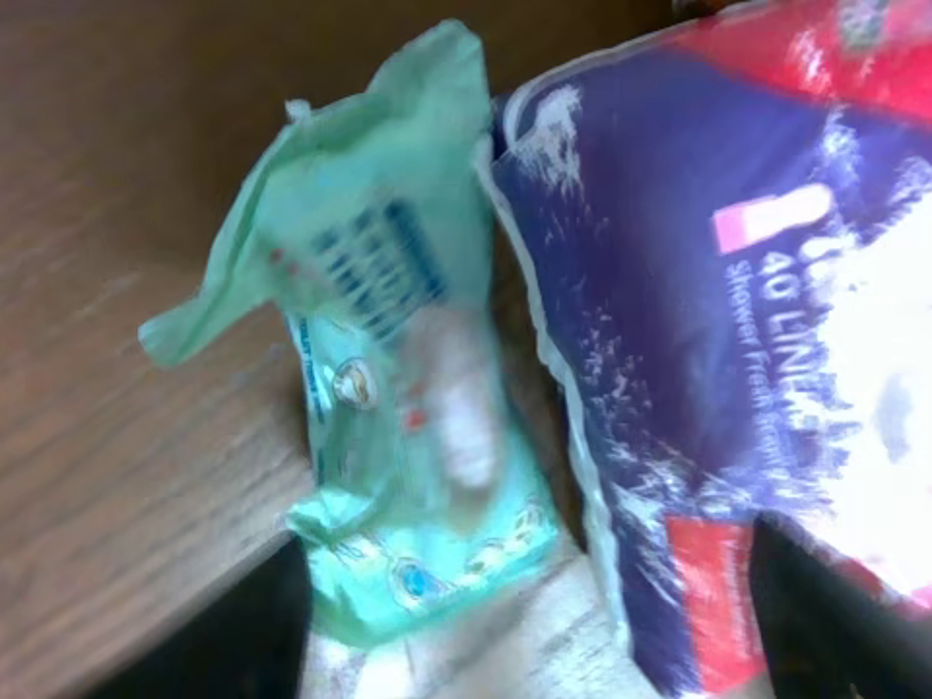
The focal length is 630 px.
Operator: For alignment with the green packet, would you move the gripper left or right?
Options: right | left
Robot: left
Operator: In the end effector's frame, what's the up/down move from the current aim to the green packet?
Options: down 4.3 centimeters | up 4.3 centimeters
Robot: up 4.3 centimeters
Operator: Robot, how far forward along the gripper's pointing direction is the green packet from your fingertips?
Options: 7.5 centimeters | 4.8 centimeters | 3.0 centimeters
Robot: 3.0 centimeters
